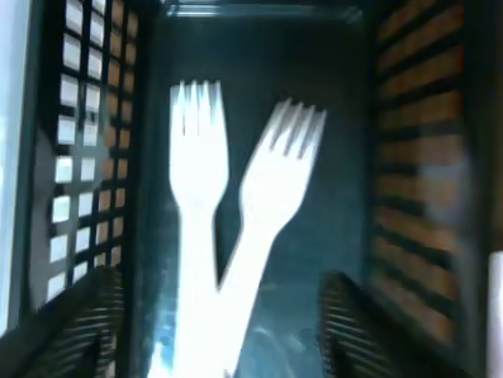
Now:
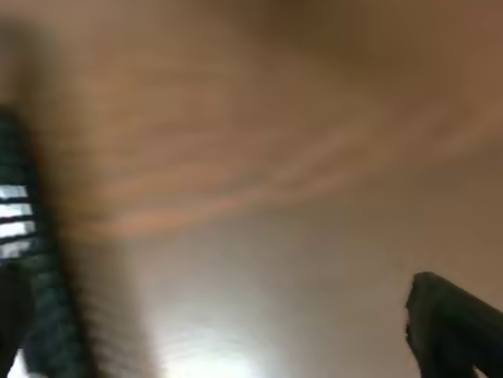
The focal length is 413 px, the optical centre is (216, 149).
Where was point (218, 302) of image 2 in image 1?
out of view
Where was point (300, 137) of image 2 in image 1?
out of view
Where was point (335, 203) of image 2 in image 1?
out of view
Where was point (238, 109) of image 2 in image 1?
out of view
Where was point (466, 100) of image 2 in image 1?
out of view
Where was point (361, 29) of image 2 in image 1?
out of view
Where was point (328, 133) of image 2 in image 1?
out of view
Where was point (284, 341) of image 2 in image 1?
out of view
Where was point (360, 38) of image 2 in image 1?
out of view
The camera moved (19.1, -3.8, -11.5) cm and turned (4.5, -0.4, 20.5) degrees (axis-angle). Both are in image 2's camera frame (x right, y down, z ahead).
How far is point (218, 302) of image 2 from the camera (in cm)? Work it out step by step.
Same point in image 1: out of view, so can't triangulate
Depth ~ 28.5 cm
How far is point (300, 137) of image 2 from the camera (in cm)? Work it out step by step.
Same point in image 1: out of view, so can't triangulate
Depth ~ 28.6 cm
